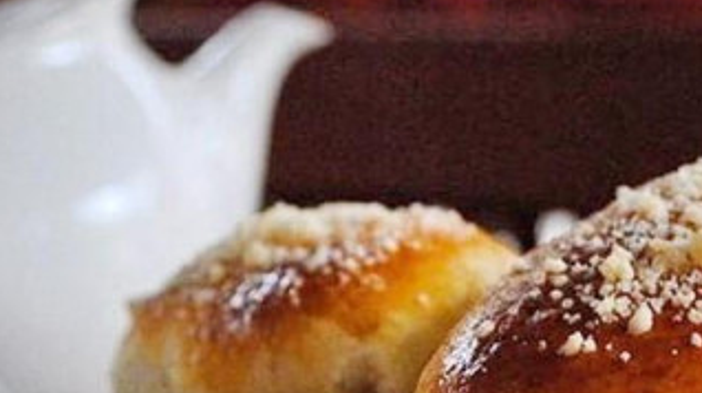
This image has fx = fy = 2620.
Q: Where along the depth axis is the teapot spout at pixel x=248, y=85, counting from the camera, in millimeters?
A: 609
